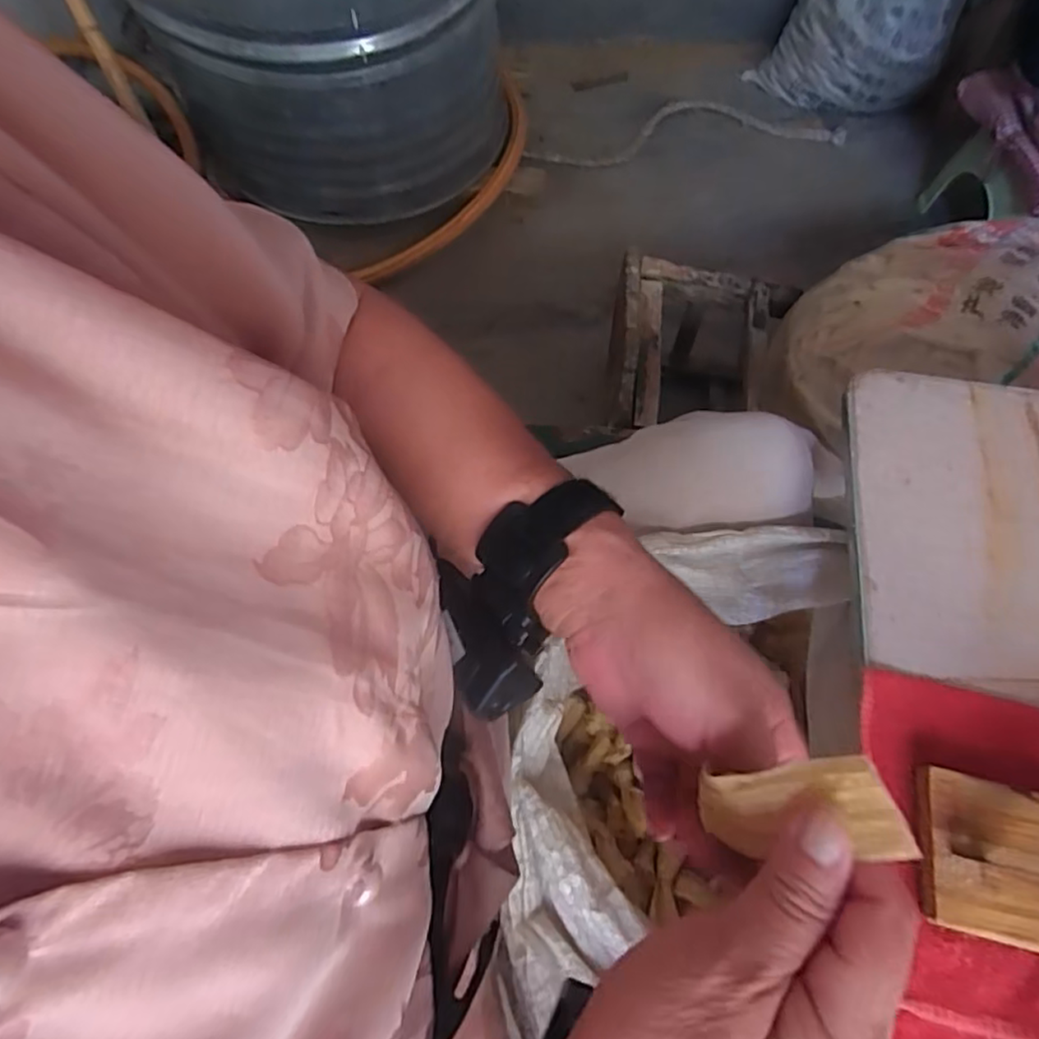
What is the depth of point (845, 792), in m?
0.20
